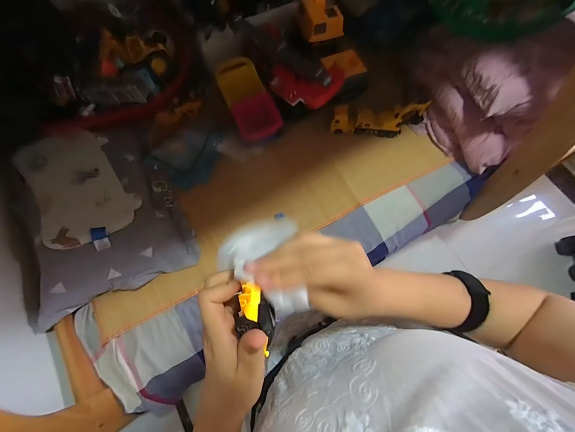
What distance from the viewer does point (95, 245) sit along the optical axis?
2.592 ft

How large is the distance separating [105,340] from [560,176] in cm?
241.9

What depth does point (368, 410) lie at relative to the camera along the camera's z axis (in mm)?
198

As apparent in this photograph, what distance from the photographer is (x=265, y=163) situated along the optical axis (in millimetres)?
1064

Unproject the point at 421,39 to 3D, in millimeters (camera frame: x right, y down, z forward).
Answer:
(547, -718, 1047)

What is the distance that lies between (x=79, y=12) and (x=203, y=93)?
553 mm

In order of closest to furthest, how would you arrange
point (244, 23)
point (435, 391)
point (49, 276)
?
1. point (435, 391)
2. point (49, 276)
3. point (244, 23)

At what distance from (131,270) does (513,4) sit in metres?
1.635

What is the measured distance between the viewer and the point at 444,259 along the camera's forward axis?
1487 mm

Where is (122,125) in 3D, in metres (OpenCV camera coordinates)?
(-0.641, -0.352, 1.000)

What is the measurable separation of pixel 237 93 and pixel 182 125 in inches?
10.52

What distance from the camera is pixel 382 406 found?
0.196 meters

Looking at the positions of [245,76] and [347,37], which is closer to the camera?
[245,76]

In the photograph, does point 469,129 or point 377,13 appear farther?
point 377,13

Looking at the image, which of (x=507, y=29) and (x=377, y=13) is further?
(x=377, y=13)

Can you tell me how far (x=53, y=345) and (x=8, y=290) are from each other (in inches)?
7.87

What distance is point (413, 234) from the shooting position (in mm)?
1006

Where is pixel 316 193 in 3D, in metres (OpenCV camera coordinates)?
(0.115, -0.091, 1.030)

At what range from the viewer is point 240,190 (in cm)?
103.5

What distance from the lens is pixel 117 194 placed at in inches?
34.65

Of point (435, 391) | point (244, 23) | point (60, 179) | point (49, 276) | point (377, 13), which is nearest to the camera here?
point (435, 391)

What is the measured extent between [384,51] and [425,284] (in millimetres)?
1279

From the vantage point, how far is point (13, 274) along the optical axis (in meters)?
0.740
